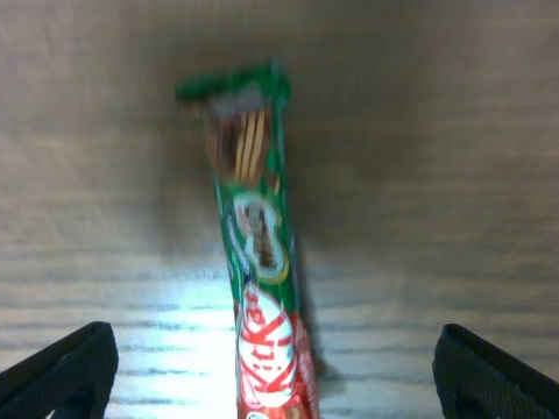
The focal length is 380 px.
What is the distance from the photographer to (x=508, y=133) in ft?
0.463

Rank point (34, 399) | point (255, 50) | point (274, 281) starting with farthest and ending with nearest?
point (255, 50)
point (274, 281)
point (34, 399)

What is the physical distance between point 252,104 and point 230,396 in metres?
0.114

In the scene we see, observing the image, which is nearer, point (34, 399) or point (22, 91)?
point (34, 399)

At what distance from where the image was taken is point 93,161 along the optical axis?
14.0cm

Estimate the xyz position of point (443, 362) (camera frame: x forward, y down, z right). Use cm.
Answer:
(9.2, 3.7, 4.0)

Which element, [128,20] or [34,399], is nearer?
[34,399]

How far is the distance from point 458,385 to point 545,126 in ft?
0.355

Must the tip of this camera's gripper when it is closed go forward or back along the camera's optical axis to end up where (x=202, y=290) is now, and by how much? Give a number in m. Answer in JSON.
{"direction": "forward", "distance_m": 0.051}

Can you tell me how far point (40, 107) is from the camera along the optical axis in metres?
0.137

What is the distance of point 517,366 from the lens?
71 millimetres

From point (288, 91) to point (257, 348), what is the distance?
0.084 meters

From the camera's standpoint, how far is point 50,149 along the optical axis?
0.457 ft

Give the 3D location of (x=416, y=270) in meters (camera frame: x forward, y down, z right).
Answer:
(0.147, 0.024, 0.053)

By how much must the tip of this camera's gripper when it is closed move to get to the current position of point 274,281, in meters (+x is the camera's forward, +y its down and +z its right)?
(0.021, -0.012, 0.001)

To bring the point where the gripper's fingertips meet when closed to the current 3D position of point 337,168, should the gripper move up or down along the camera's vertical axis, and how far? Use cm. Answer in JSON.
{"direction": "up", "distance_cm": 4.9}

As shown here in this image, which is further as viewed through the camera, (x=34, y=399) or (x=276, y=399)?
(x=276, y=399)

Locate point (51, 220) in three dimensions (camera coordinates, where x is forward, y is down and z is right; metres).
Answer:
(0.142, 0.004, -0.087)

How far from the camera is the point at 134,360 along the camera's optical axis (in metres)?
0.149

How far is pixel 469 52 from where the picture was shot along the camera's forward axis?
138mm

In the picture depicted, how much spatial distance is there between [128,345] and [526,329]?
158mm

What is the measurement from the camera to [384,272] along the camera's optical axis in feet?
0.480

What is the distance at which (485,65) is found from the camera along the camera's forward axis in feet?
0.454

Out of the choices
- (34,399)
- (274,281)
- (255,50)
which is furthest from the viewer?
(255,50)

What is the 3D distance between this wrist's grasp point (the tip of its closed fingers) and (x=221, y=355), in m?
0.063

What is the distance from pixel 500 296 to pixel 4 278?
19.4 cm

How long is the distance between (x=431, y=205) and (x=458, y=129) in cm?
3.0
